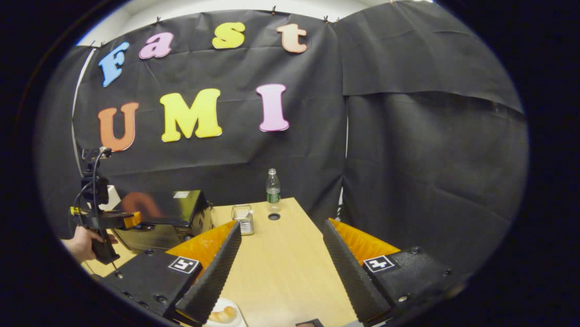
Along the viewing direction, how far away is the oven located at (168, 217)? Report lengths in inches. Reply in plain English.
The range from the camera to the oven located at (168, 217) is 14 in.
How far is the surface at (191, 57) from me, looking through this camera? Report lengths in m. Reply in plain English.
The surface at (191, 57) sits 0.64 m from the camera.
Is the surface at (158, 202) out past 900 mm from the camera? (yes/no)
no
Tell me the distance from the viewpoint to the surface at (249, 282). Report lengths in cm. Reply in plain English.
Seen from the camera, the surface at (249, 282) lies at a depth of 34 cm.
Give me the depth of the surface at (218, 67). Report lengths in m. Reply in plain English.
The camera sees the surface at (218, 67) at a depth of 0.73 m.
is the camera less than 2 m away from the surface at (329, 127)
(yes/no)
yes
